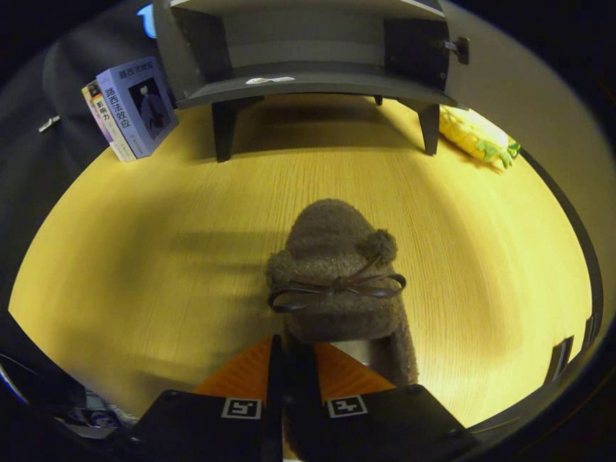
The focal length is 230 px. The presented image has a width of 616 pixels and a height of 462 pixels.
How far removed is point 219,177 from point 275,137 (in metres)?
0.128

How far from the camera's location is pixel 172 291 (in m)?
0.178

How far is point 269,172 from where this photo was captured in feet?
0.927

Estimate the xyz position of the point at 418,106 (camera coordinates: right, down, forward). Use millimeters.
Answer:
(161, -205, 262)

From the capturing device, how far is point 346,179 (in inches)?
10.62

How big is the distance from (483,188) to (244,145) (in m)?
0.373

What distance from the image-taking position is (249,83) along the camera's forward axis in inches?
8.23

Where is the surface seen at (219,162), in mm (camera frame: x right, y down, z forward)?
(-125, -113, 304)

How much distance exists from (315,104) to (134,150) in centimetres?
39.4

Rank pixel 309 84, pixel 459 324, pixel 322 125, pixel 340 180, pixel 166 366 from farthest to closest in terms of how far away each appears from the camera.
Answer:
pixel 322 125
pixel 340 180
pixel 309 84
pixel 459 324
pixel 166 366

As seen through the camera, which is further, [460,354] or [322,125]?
[322,125]

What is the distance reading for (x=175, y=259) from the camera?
0.200m

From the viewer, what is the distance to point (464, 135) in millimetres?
290

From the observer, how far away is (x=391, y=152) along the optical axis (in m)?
0.312

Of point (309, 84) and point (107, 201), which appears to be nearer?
point (309, 84)

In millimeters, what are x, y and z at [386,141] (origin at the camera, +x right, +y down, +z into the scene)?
(127, -165, 335)

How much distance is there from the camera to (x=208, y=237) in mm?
218

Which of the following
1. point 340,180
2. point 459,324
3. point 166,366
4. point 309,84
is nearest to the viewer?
point 166,366

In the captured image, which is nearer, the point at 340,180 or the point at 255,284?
the point at 255,284

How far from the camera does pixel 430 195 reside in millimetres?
253

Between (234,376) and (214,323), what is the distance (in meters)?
0.084

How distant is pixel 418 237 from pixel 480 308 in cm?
10.3

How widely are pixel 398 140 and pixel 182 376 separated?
0.443 metres
